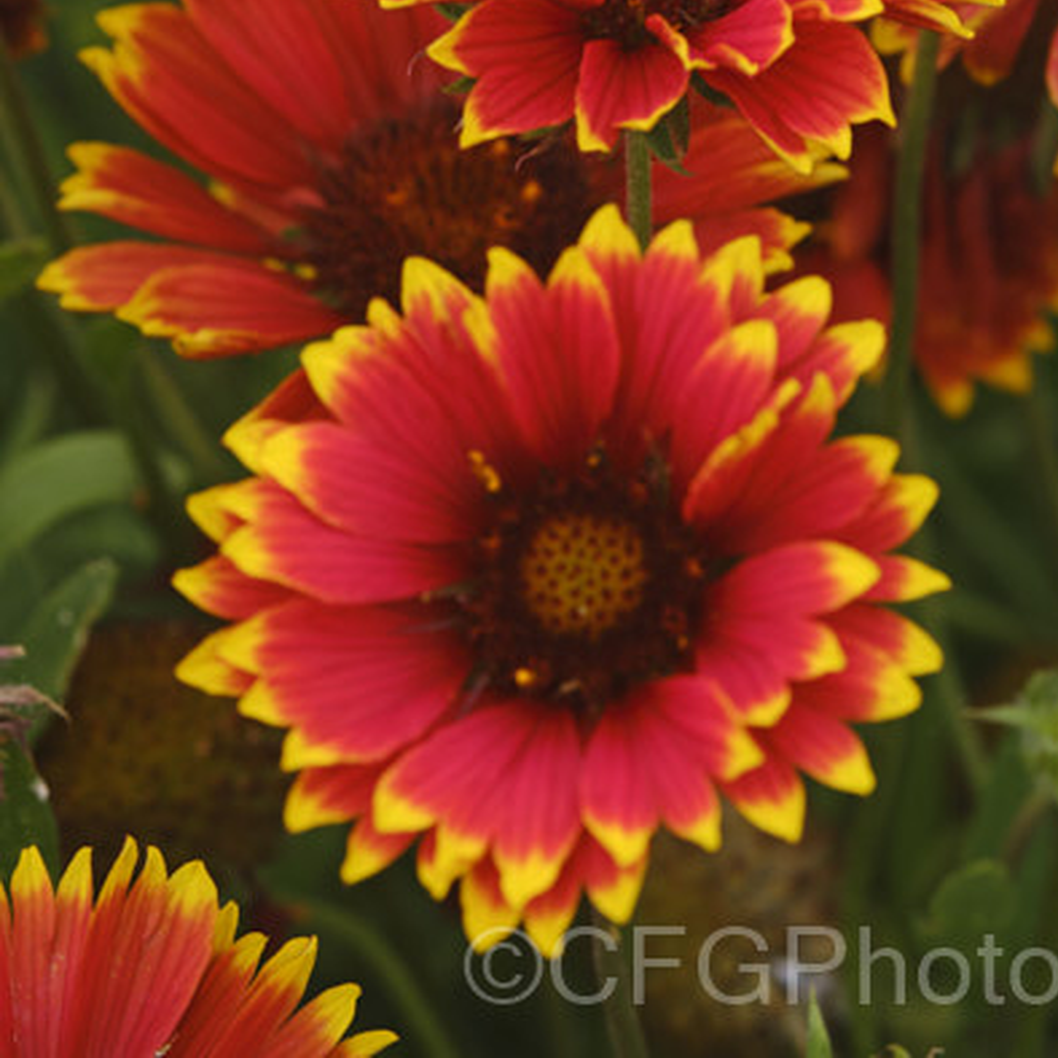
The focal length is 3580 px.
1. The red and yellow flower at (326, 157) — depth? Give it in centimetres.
Roughly 39.9 centimetres.
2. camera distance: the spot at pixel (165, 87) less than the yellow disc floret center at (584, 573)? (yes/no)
no
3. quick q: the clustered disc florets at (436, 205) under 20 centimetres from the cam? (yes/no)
no
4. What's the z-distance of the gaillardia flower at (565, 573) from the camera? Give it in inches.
Roughly 13.2 inches from the viewpoint.
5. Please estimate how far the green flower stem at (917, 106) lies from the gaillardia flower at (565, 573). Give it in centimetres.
Just about 6.1 centimetres.
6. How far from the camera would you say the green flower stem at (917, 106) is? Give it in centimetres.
Depth: 36.0 centimetres.
